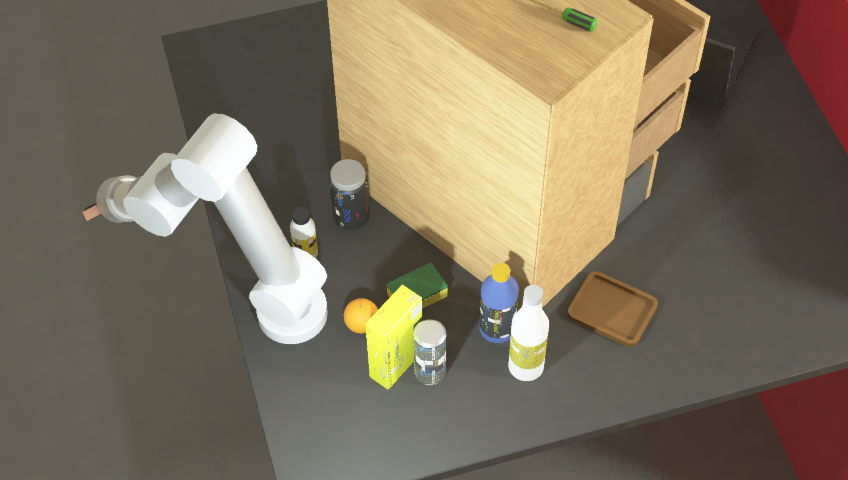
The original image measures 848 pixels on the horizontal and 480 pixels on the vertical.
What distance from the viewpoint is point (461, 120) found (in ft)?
7.299

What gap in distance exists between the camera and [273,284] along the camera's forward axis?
2.365 m

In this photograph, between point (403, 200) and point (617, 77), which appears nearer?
point (617, 77)

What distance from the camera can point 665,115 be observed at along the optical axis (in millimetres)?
2441

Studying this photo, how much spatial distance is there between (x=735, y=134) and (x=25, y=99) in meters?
2.133

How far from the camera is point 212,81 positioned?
280.2 cm

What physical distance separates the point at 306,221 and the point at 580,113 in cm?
58.5

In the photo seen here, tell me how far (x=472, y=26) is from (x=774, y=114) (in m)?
0.879

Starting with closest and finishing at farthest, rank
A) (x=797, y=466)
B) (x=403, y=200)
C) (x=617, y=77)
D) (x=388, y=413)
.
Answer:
(x=617, y=77)
(x=388, y=413)
(x=403, y=200)
(x=797, y=466)

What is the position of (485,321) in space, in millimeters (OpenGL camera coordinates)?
(104, -138, -2423)

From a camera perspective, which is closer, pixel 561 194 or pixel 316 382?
pixel 561 194

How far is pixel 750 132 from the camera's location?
107.09 inches

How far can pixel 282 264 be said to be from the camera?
2.344m

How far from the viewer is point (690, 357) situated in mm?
2444

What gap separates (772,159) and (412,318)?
80.9 cm

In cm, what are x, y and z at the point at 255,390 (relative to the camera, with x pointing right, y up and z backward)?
(-28.4, -25.3, -241.4)

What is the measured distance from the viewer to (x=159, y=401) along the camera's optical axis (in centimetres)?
345.1
